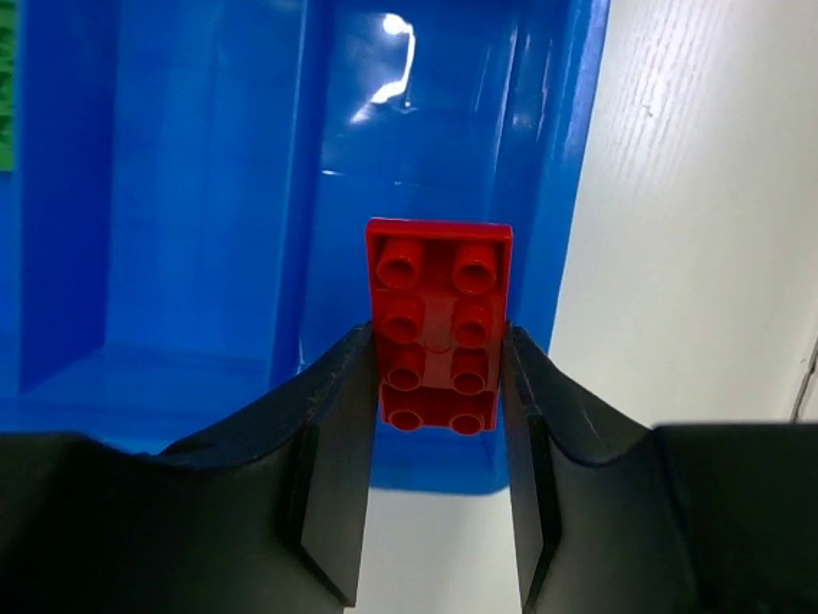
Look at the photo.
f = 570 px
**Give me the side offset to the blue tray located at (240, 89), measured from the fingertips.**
86mm to the left

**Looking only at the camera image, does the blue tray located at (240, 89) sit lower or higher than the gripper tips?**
higher

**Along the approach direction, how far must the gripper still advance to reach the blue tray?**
127mm

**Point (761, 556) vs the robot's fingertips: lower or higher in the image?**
lower

